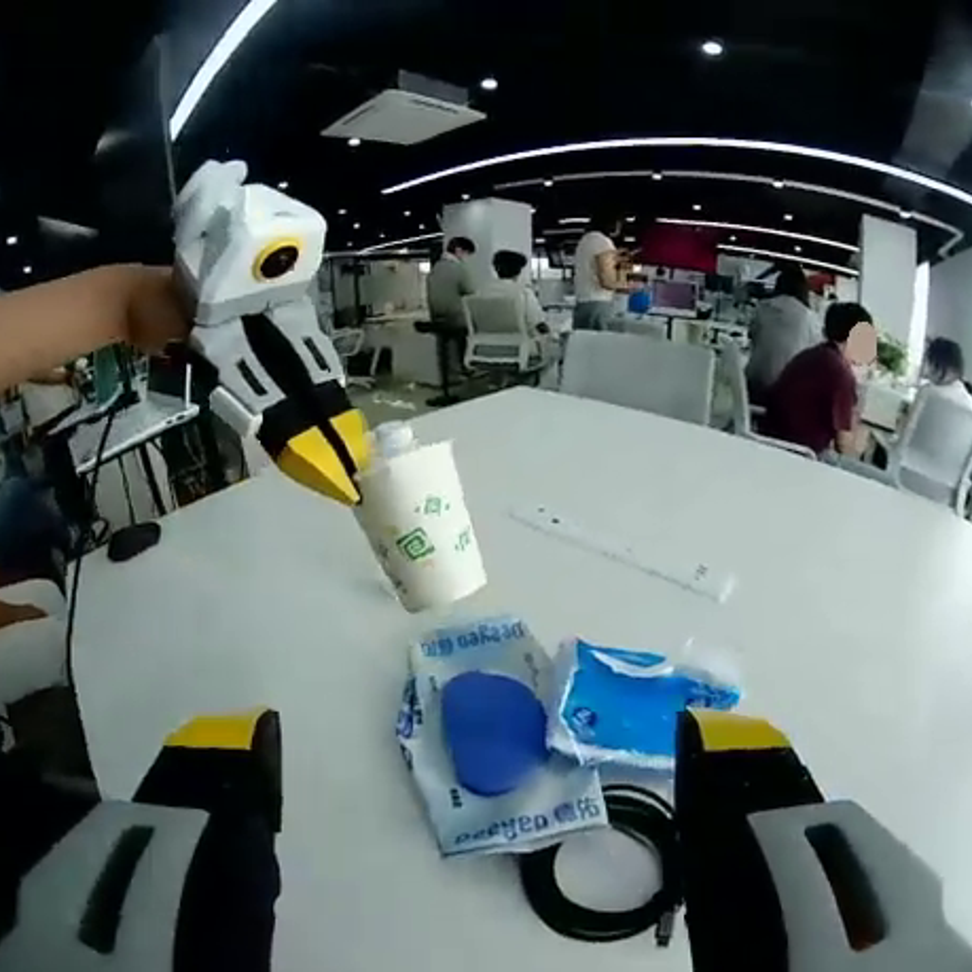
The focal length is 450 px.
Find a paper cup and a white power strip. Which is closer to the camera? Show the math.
Paper cup: at (414, 517), depth ≈ 23.1 cm
White power strip: at (676, 566), depth ≈ 49.7 cm
Comparison: 23.1 < 49.7
Answer: paper cup
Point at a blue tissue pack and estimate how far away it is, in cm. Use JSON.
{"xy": [621, 699], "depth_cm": 28.2}
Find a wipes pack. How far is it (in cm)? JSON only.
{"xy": [553, 803], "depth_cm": 24.0}
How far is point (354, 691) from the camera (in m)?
0.362
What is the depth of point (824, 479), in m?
0.706
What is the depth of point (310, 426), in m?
0.222
